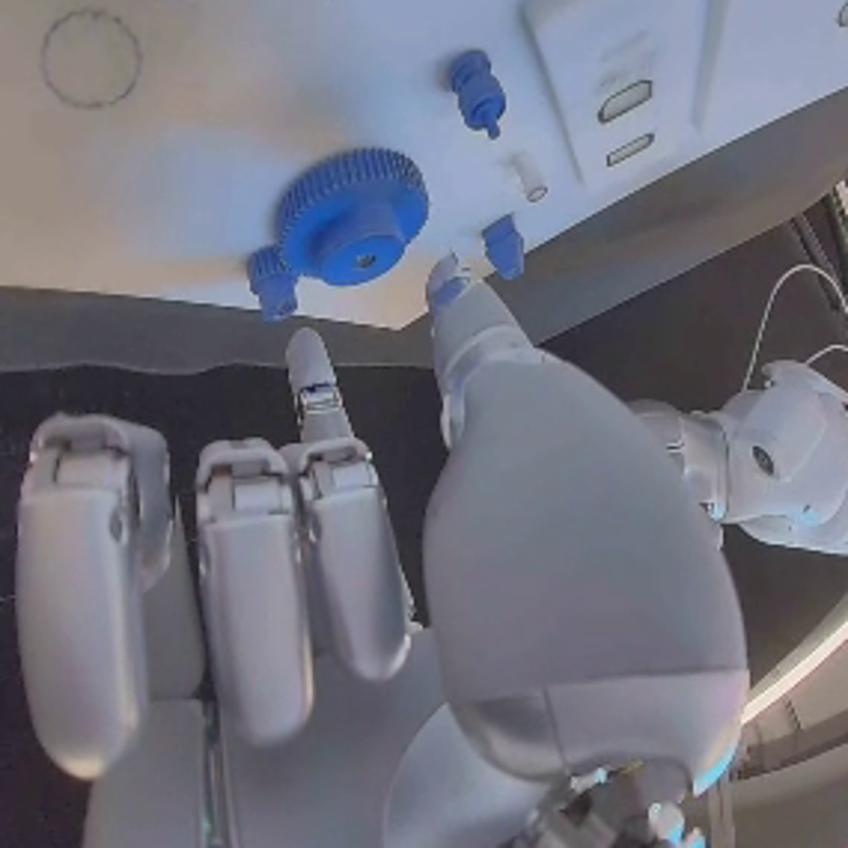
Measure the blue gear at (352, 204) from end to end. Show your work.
Physical span ≈ 4.6 cm
Edge pixels: (352, 153), (352, 284)
Apparent span = 284 − 153 = 131 px
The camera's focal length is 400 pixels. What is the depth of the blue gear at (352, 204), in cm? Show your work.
Distance = focal length × physical span / apparent span = 400 × 4.6 / 131 = 14.0 cm
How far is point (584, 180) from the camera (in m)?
0.178
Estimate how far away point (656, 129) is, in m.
0.150
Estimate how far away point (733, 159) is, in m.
0.209
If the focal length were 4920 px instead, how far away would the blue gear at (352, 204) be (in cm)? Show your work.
Distance = focal length × physical span / apparent span = 4920 × 4.6 / 131 = 172.8 cm
